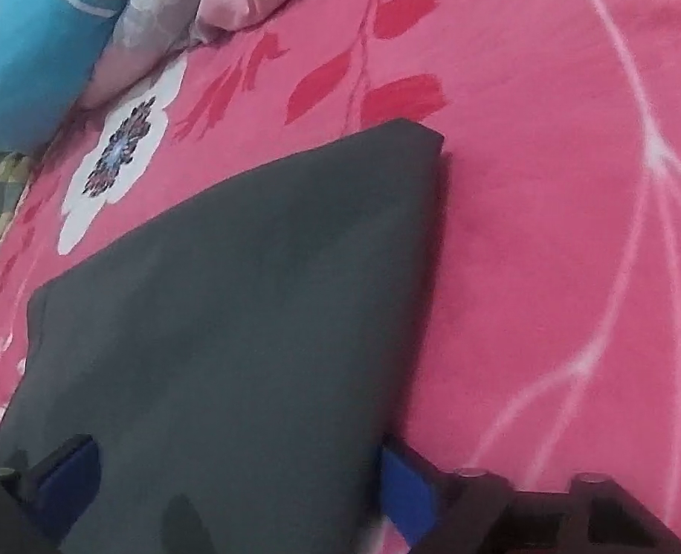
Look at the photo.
Operator: Please report how much more distance separates the camera from the spot at (445, 418) than from the spot at (575, 405). Give it in cm.
Robot: 2
Operator: Work out how far the spot at (149, 439) is from the camera's viewpoint. Give it in cm.
Robot: 18
Operator: Depth to the spot at (180, 348), please. Give it in cm.
Robot: 20
Operator: How much greater is the camera distance to the spot at (369, 269) than to the spot at (503, 456) in cm?
Robot: 4
Operator: The spot at (369, 269) and the spot at (503, 456): distance in cm?
Robot: 7
Operator: Could you estimate how far the spot at (141, 288) is from the camera in cm?
Robot: 23
Operator: What distance separates the spot at (575, 405) from the spot at (141, 288) in cm?
Robot: 18
